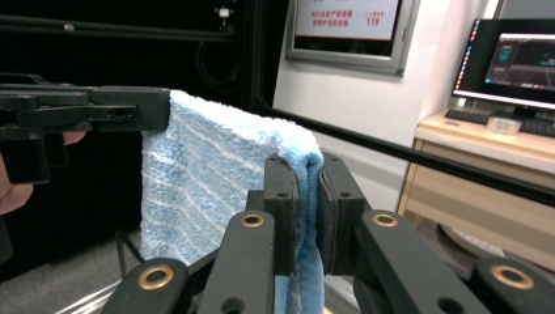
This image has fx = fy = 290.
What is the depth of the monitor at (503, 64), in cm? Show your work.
Real size: about 36.1 cm
Edge pixels: (503, 20), (503, 104)
Apparent size = 104 - 20 = 84 px
Depth = focal length * real size / apparent size = 290 * 36.1 / 84 = 124.6 cm
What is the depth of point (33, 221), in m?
1.127
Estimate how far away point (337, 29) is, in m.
1.286
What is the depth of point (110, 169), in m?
1.261
